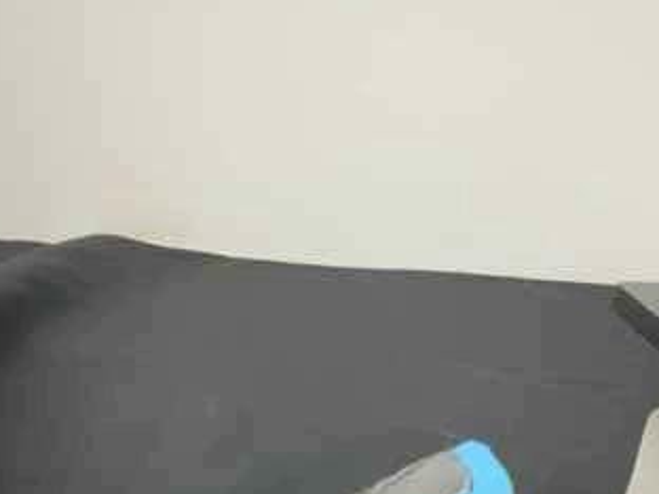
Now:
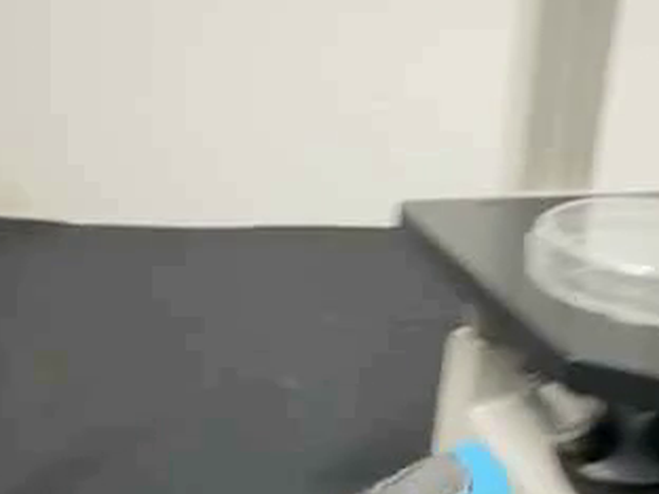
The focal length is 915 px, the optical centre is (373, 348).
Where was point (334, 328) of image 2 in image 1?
[487, 382]
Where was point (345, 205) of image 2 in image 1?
[492, 258]
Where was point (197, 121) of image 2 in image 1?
[357, 169]
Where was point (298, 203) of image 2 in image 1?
[446, 253]
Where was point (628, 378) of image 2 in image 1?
out of view
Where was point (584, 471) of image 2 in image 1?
out of view
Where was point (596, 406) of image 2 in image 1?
out of view
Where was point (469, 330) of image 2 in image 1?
out of view
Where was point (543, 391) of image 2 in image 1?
out of view
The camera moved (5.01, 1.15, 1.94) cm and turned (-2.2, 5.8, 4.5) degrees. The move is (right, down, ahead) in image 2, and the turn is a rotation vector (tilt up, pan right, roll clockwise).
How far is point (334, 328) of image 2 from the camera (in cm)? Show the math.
Same point in image 1: (487, 382)
Lens distortion: small
Corrected for the turn = (487, 382) rotated by (2.2, -5.8, -4.5) degrees = (395, 341)
Parallax in x = 395 - 334 = 61 px
Pixels from centre = 395 - 373 = 22 px
Depth = (focal length * move right - pixels from centre * move ahead) / parallax = (915 * 5.01 - 22 * 1.94) / 61 = (4584.15 - 42.68) / 61 = 4541.47 / 61 = 74.5 cm
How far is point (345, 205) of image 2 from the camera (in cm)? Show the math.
Same point in image 1: (492, 258)
Lens distortion: small
Corrected for the turn = (492, 258) rotated by (2.2, -5.8, -4.5) degrees = (390, 218)
Parallax in x = 390 - 345 = 45 px
Pixels from centre = 390 - 373 = 17 px
Depth = (focal length * move right - pixels from centre * move ahead) / parallax = (915 * 5.01 - 17 * 1.94) / 45 = (4584.15 - 32.98) / 45 = 4551.17 / 45 = 101.1 cm
